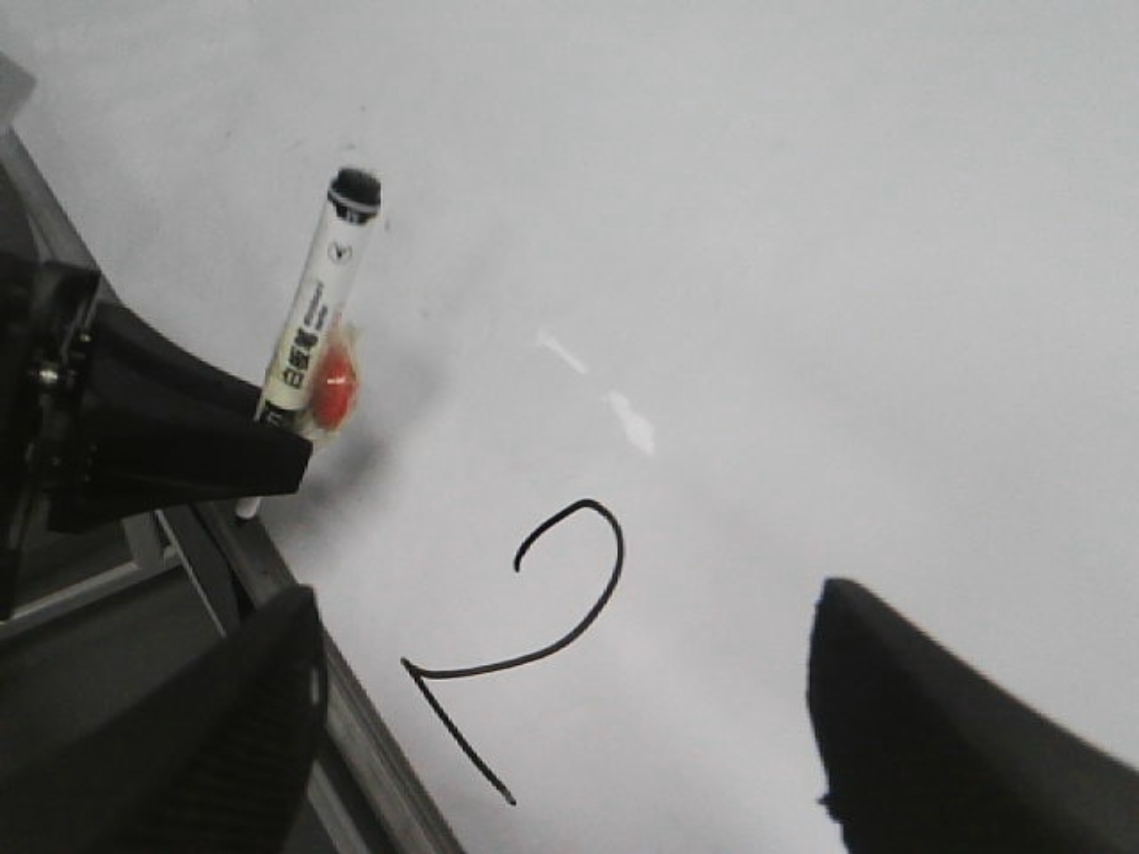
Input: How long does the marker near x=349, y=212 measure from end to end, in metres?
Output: ~0.084 metres.
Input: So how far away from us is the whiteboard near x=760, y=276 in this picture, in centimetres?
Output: ~28.3 centimetres.
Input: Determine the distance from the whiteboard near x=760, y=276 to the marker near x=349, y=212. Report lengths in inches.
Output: ~5.1 inches.
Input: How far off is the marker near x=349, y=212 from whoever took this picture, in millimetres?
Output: ~245 millimetres.
